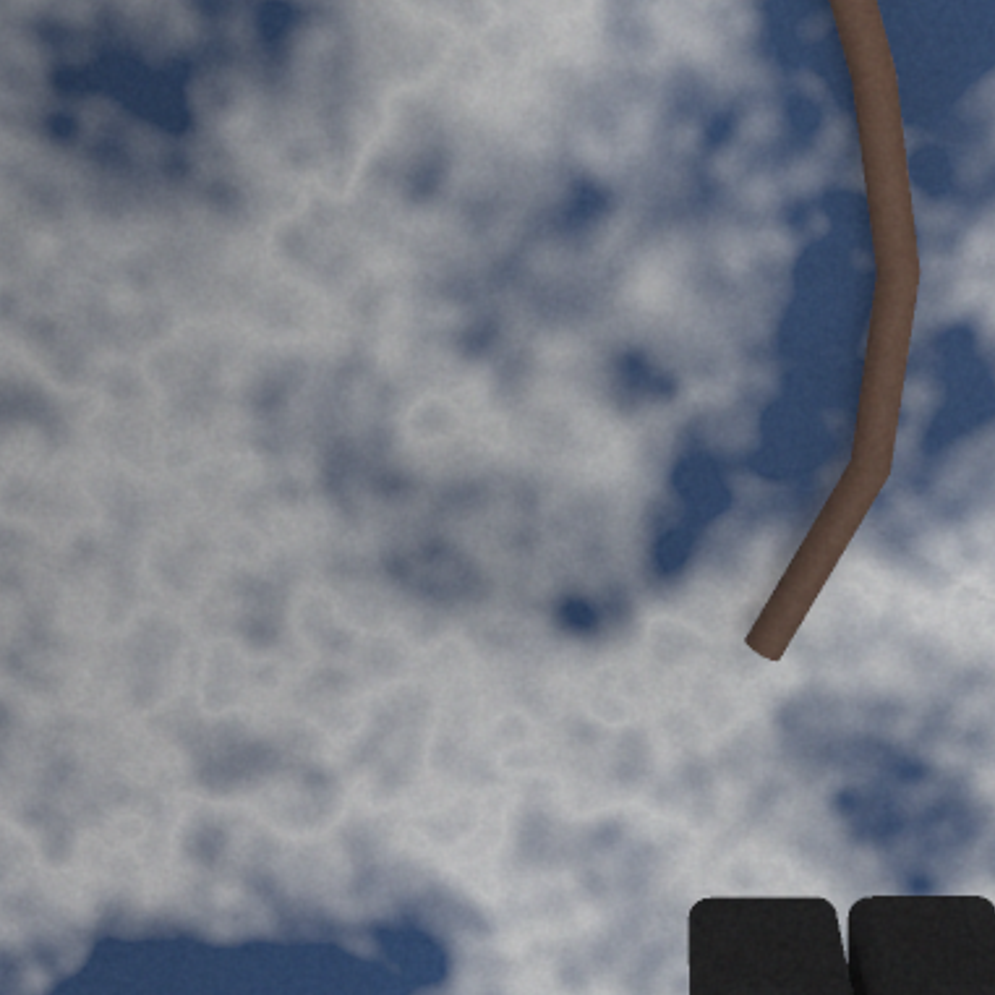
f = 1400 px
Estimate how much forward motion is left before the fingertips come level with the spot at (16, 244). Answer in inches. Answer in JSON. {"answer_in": 2.4}
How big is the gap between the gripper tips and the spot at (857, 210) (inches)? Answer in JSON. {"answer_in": 3.1}
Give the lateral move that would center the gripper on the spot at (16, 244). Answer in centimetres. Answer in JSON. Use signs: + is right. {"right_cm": -8.3}
